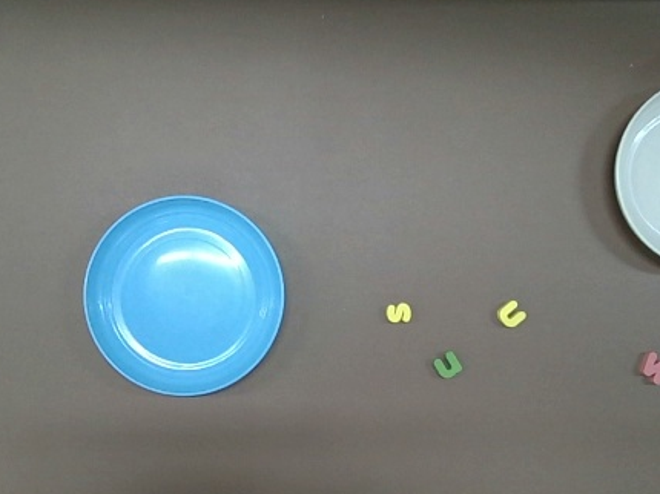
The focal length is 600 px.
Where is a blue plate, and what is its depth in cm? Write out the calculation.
Pixel: (184, 295)
Endpoints: (83, 296), (284, 296)
Size in the image = 284 − 83 = 201 px
Actual size ≈ 19.8 cm
Depth = focal length × actual size ÷ size in the image = 600 × 19.8 ÷ 201 = 59.1 cm
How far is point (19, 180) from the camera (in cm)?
60.7
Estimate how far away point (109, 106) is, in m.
0.61
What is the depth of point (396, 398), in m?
0.61
